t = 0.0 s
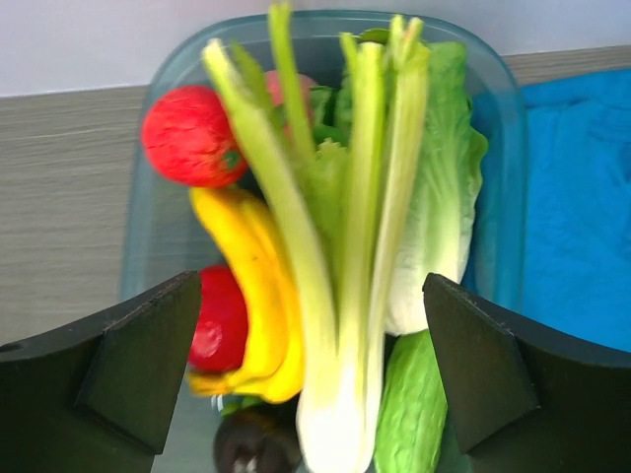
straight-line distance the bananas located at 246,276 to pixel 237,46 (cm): 13.1
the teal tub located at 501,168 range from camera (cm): 23.8
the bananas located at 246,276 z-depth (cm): 24.4
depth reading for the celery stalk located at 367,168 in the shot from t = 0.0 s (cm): 18.1
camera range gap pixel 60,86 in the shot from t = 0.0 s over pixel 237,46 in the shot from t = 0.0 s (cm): 16.6
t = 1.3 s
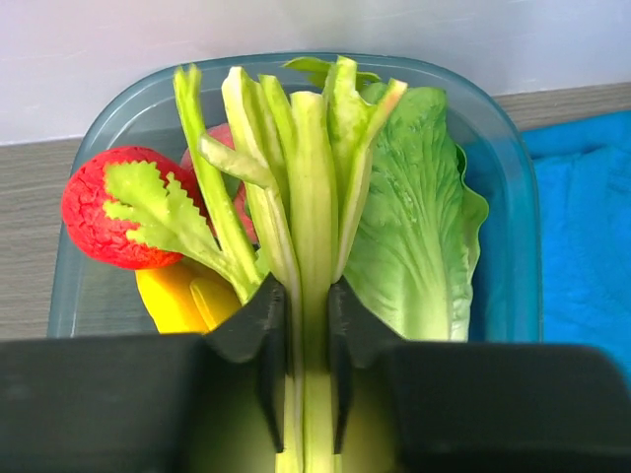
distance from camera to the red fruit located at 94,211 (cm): 18.2
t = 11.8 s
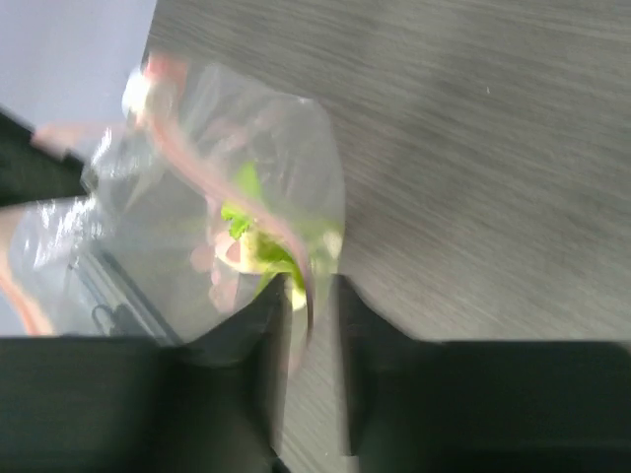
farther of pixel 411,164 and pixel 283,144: pixel 283,144
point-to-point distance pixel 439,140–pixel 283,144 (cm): 16.9
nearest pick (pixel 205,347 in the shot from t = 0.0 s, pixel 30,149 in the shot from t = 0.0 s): pixel 205,347 in the shot from t = 0.0 s
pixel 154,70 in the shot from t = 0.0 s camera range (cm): 32.4
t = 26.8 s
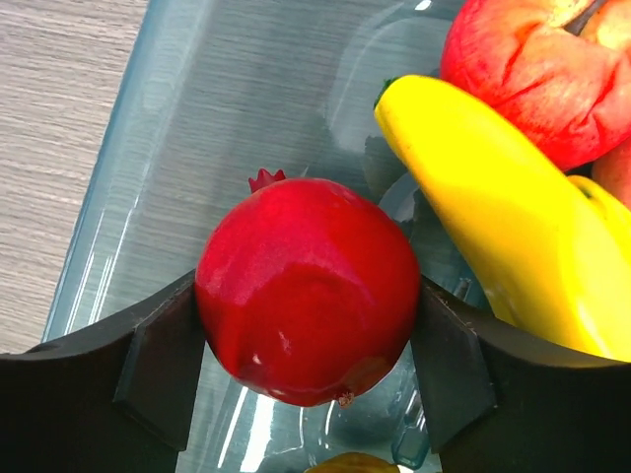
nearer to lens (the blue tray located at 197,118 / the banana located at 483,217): banana
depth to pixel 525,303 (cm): 10.3
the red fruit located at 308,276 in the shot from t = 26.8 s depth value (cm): 10.3
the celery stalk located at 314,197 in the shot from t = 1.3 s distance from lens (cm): 11.5
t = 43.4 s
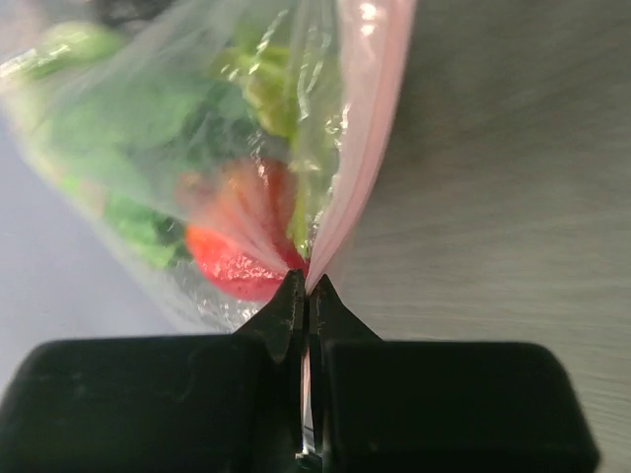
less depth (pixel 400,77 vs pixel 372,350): pixel 372,350
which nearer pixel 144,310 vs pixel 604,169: pixel 604,169
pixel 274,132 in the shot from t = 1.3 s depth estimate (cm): 11.9
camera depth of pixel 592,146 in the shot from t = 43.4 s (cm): 14.1
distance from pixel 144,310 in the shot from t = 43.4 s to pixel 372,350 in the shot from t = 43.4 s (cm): 73.5
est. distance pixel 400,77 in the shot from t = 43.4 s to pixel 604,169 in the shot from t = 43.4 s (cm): 9.4
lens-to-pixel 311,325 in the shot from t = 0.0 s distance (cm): 20.9
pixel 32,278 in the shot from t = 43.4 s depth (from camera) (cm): 59.4
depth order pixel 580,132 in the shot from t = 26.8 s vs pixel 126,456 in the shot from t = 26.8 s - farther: pixel 580,132 in the shot from t = 26.8 s
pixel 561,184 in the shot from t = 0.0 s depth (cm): 27.4
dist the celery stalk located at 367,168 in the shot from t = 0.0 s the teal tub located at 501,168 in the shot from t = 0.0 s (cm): 10.7
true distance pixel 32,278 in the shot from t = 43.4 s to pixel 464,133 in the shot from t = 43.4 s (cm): 67.1
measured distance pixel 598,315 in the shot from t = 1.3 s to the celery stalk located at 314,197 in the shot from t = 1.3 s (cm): 20.7
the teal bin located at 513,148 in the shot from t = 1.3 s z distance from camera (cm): 18.7
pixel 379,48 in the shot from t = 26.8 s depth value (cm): 16.6
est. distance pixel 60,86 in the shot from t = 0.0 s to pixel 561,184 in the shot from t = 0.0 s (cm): 43.5
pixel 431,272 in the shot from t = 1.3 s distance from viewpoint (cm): 16.7
